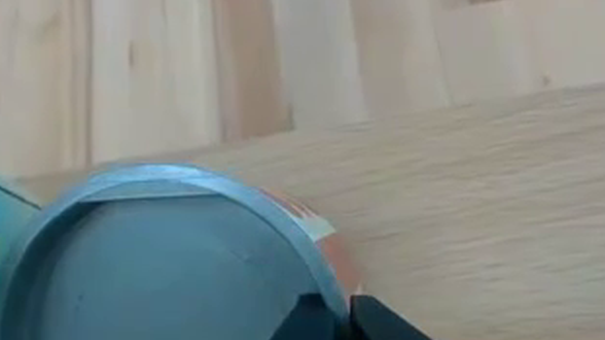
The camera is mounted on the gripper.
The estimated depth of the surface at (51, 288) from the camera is four inches.
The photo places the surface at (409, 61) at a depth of thirteen inches.
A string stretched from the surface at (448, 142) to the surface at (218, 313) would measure four inches.
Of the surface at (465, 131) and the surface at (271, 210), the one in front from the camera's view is the surface at (271, 210).
